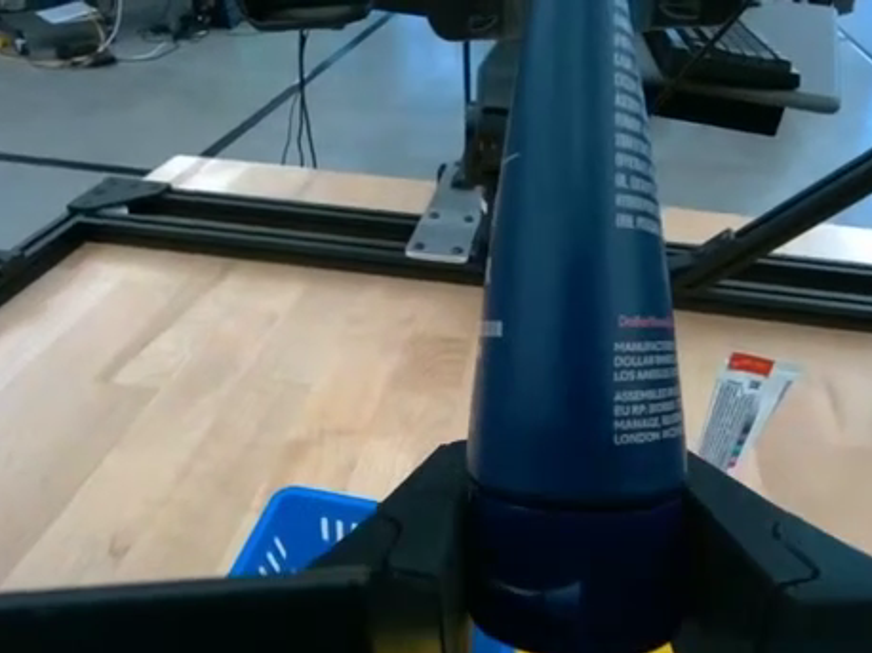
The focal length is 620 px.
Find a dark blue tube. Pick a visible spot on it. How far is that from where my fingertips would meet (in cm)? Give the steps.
Where the fingertips would meet: at (561, 457), depth ≈ 11.0 cm
Dark blue tube: at (577, 440), depth ≈ 7.5 cm
Forward = object depth - fingertip depth = 7.5 - 11.0 = -3.5 cm
Right of the fingertips ≈ -0.1 cm
Down from the fingertips ≈ -0.8 cm
Distance = √(forward² + right² + down²) = √((-3.5)² + (-0.1)² + (-0.8)²) = 3.6 cm
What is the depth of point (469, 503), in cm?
8.2
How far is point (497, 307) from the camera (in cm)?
8.3
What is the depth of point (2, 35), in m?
3.48
